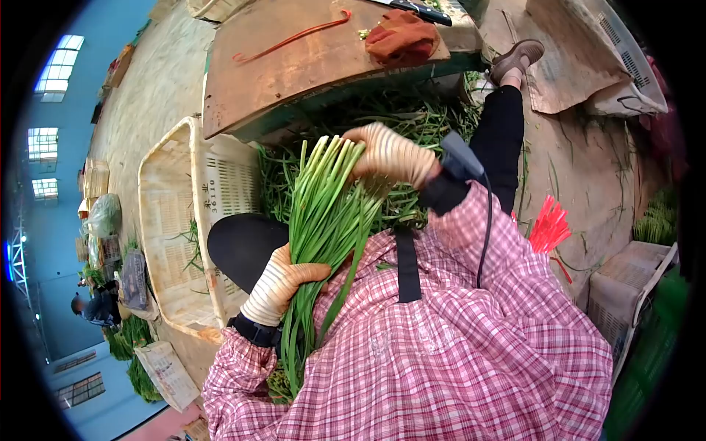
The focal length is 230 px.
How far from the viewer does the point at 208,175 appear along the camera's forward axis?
20.90 inches

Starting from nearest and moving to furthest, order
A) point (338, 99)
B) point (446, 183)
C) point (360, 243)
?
point (446, 183), point (360, 243), point (338, 99)

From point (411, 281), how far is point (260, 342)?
0.239m

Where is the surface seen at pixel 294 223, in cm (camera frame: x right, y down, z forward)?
(-8.0, -0.4, 31.0)

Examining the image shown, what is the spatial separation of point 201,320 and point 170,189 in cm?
57.4

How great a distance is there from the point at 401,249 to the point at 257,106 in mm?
375

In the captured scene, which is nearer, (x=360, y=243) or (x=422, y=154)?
(x=422, y=154)

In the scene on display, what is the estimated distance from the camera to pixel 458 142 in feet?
0.819

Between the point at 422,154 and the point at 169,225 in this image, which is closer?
the point at 422,154

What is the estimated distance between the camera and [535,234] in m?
0.537

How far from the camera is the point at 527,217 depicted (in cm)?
57.7

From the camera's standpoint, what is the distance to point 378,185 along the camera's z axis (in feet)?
1.168

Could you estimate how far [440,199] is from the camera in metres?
0.289

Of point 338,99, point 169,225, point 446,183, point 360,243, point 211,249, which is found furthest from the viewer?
point 169,225

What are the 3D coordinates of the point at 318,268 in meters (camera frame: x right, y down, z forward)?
(-0.047, 0.062, 0.318)

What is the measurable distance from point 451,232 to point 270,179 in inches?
23.98

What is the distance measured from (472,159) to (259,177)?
2.350 ft

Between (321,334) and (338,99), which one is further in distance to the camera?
(338,99)

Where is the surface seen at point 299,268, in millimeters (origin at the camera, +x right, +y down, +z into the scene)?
(-72, 59, 303)

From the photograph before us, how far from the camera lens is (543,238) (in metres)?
0.523

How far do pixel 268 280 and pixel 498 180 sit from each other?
1.644 ft

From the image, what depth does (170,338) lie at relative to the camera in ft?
4.282

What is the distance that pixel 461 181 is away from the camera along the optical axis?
0.268 m
